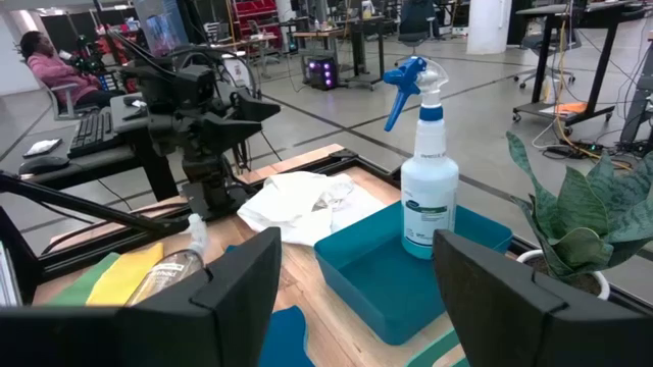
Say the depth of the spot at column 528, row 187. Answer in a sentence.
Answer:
The spot at column 528, row 187 has a depth from the camera of 7.5 ft.
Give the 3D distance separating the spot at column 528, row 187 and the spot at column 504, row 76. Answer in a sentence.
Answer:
Measured in 3D, the distance from the spot at column 528, row 187 to the spot at column 504, row 76 is 10.8 ft.
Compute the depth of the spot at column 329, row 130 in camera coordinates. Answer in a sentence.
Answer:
From the viewpoint of this photo, the spot at column 329, row 130 is 12.4 ft away.
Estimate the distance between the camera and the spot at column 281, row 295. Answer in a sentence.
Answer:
The estimated depth of the spot at column 281, row 295 from the camera is 1.7 ft.
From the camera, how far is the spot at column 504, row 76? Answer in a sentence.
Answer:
The spot at column 504, row 76 sits 16.0 ft from the camera.
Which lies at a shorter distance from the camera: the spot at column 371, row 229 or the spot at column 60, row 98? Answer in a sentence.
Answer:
Depth-wise, of the spot at column 371, row 229 and the spot at column 60, row 98, the nearer is the spot at column 371, row 229.
